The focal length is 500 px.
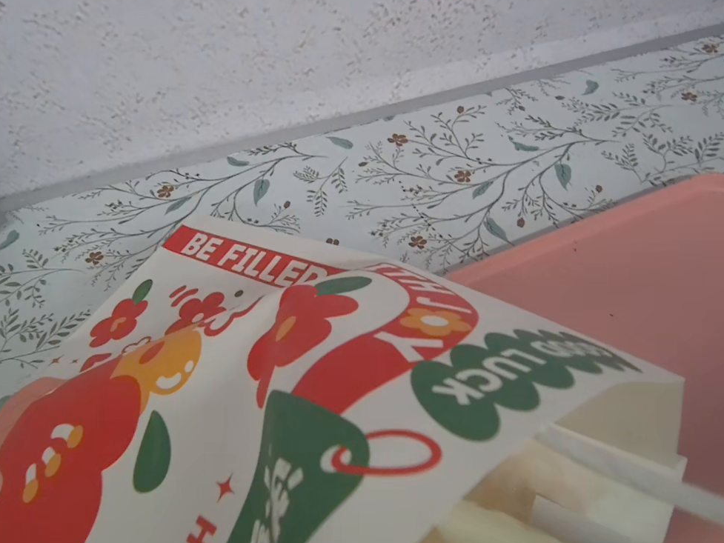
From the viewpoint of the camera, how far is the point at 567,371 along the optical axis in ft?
0.363

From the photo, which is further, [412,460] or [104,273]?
[104,273]

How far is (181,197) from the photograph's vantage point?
0.463m

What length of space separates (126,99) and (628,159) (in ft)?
1.578

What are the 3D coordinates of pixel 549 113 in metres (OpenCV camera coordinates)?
(0.184, -0.149, 0.559)

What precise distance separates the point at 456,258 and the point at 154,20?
327mm

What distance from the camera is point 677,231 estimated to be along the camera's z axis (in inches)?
18.36

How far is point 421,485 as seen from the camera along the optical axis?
82 mm

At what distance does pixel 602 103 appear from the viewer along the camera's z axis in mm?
570

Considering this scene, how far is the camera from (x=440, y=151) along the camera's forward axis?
51.8 cm

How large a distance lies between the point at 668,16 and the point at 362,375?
721mm

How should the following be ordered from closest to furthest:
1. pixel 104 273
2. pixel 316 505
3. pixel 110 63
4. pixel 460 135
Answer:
pixel 316 505 < pixel 104 273 < pixel 110 63 < pixel 460 135

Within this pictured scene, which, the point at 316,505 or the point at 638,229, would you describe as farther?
the point at 638,229

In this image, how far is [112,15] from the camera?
0.411 m

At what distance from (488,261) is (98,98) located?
0.381 m

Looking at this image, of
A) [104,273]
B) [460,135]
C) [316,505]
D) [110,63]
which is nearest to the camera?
[316,505]

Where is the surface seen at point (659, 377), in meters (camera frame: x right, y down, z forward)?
(0.068, 0.024, 0.130)

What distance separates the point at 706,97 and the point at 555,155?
0.601ft

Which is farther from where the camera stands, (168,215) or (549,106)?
(549,106)

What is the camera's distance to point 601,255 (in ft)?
1.468

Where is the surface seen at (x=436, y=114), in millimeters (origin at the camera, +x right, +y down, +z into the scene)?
(71, -152, 550)

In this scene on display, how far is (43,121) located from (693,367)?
57.2 centimetres

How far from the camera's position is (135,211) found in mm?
450
